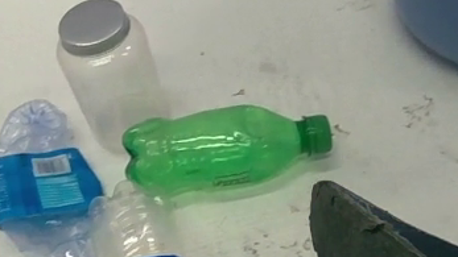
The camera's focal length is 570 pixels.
From one end to the other, the green plastic bottle is roughly 15.3 centimetres.
The green plastic bottle at 222,148 lies at a distance from the silver cap at 94,27 of about 13.2 centimetres.
The distance from the camera to the silver cap at 94,27 is 42.4 centimetres.
The estimated width of the green plastic bottle is 6.0 centimetres.
